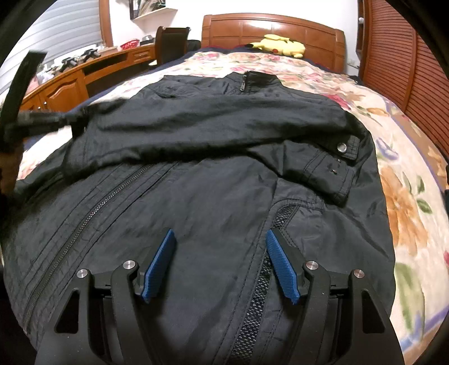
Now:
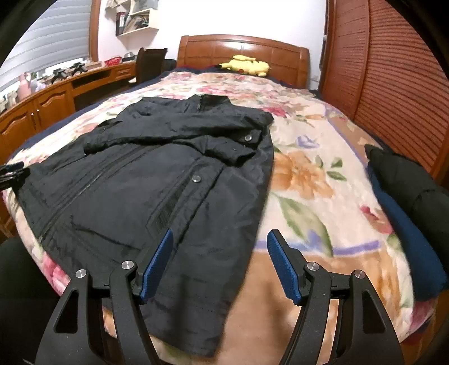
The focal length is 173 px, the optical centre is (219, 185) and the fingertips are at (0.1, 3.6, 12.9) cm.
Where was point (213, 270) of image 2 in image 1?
out of view
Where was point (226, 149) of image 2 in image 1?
[325, 172]
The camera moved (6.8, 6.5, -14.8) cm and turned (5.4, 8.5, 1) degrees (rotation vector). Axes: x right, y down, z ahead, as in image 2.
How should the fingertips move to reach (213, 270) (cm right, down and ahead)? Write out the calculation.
Match in image 1: out of view, so can't triangulate
Estimated depth: about 14.4 cm
Right of the camera: about -0.6 cm
Down from the camera: about 7.7 cm
From the fingertips = (right, down, depth) - fingertips = (-0.6, 7.7, 14.4) - (0.1, 3.6, 12.9) = (-0.7, 4.1, 1.5) cm
If I closed now, would that point be between the fingertips? no
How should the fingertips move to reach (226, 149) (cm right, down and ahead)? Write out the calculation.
Match in image 1: (325, 172)
Lens distortion: too large to triangulate
Estimated depth: about 31.3 cm
Right of the camera: about 1.3 cm
Down from the camera: about -6.8 cm
From the fingertips = (right, down, depth) - fingertips = (1.3, -6.8, 31.3) - (0.1, 3.6, 12.9) = (1.2, -10.4, 18.4) cm
If I closed now, would that point be between the fingertips? no
